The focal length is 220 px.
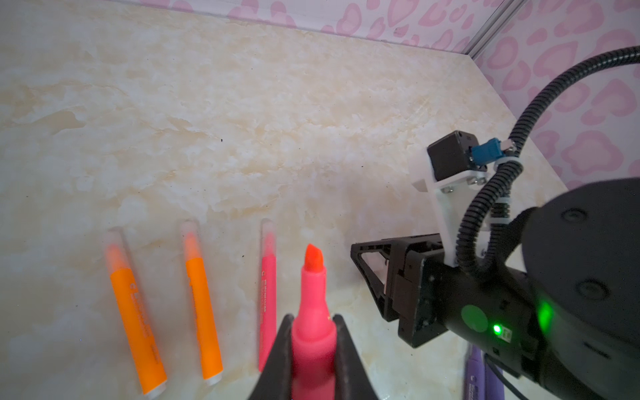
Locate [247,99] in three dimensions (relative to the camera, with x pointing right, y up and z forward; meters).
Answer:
(-0.095, 0.138, 0.331)

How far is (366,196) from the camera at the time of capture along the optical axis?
317mm

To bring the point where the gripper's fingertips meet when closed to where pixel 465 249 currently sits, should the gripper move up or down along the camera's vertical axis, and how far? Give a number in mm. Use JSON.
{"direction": "up", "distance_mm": 23}

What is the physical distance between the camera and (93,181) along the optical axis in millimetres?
227

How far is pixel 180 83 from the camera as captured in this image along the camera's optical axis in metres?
0.31

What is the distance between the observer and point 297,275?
0.24 m

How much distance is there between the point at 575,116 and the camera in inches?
19.73

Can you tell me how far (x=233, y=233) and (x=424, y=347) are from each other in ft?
0.80

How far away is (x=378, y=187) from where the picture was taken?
0.33 metres

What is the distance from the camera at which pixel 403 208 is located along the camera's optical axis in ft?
1.07

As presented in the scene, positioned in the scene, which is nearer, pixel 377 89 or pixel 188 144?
pixel 188 144

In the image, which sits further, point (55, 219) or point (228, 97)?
point (228, 97)

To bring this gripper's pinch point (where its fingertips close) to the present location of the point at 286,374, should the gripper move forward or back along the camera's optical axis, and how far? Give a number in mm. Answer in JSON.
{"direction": "back", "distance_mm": 36}

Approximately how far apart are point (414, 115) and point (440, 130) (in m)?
0.06

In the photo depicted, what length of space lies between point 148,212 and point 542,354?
315mm

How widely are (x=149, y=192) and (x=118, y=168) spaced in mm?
42

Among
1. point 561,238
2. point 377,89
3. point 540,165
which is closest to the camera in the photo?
point 561,238

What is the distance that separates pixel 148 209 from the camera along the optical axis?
0.23 m

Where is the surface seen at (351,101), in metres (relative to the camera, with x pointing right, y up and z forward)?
(0.071, 0.162, 0.397)

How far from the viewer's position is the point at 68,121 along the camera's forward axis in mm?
245

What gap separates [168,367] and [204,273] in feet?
0.24

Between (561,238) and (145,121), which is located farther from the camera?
(145,121)

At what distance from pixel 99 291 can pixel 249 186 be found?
16.1 cm

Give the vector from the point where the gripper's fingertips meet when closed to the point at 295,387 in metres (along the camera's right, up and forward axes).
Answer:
(-0.004, 0.002, -0.032)

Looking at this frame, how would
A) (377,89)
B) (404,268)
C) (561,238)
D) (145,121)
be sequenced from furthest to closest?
(377,89) → (145,121) → (404,268) → (561,238)

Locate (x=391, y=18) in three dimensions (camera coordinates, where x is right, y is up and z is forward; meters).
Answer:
(0.188, 0.395, 0.522)

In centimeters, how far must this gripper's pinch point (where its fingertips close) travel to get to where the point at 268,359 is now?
3.4
